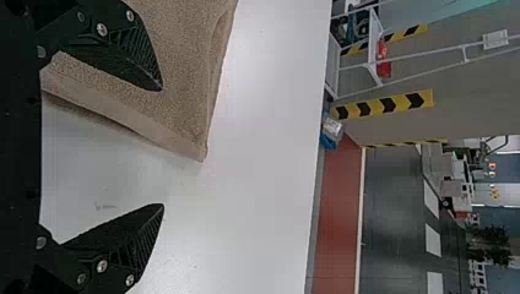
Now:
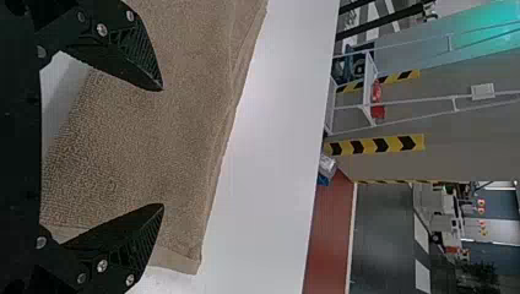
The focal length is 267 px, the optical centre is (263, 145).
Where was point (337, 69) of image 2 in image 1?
[340, 31]
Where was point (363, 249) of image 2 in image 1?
[373, 215]
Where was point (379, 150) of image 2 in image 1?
[386, 110]
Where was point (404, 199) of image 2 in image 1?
[413, 165]
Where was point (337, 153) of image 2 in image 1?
[344, 117]
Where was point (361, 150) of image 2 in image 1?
[367, 111]
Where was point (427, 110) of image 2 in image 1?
[435, 65]
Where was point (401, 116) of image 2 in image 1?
[408, 74]
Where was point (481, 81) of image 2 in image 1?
[493, 29]
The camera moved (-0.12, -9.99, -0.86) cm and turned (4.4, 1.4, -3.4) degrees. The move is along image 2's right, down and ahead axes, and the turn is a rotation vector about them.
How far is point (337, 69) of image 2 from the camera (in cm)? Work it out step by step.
Same point in image 1: (340, 31)
Lens distortion: small
With the camera's turn undone = (340, 31) rotated by (-4.4, -1.4, 3.4) degrees = (337, 60)
Shift in y = 60 - 69 = -9 px, too small to triangulate
Depth: about 268.9 cm
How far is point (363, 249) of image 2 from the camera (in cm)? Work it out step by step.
Same point in image 1: (373, 215)
Lens distortion: small
With the camera's turn undone = (373, 215) rotated by (-4.4, -1.4, 3.4) degrees = (363, 243)
Shift in y = 243 - 249 = -6 px, too small to triangulate
Depth: about 310.1 cm
